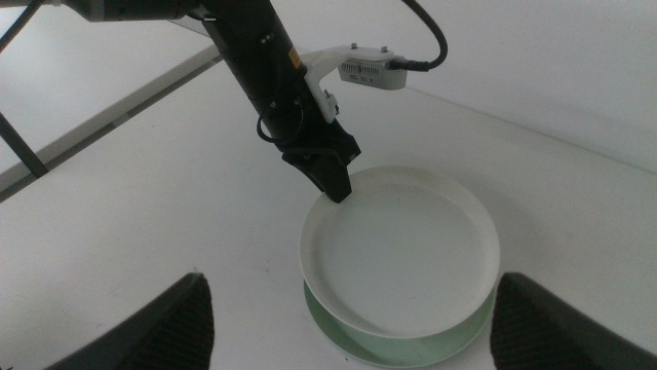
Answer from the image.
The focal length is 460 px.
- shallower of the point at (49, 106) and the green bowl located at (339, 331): The green bowl located at (339, 331).
